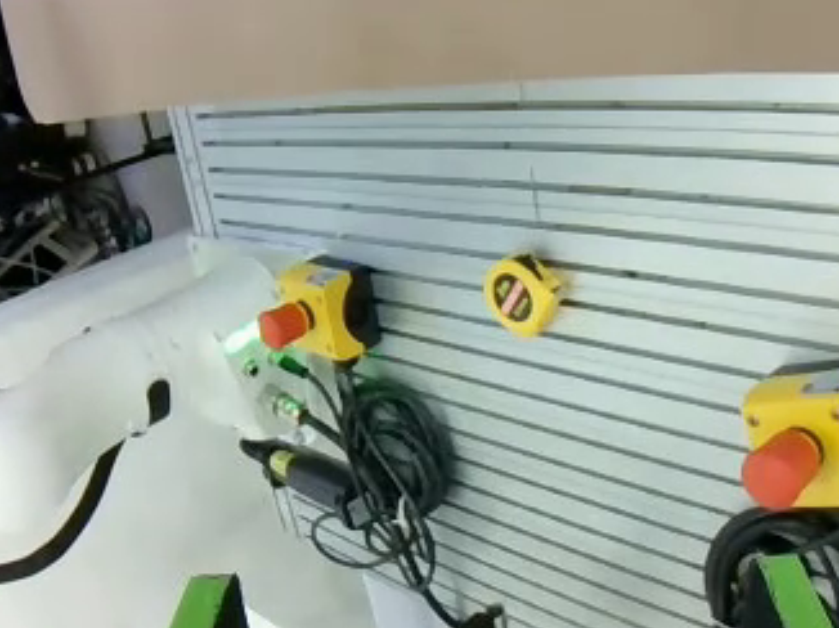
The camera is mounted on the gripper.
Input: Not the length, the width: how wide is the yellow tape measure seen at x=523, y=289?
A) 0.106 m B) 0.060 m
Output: B) 0.060 m
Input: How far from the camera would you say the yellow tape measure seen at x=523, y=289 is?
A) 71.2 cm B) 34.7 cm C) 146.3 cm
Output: A) 71.2 cm
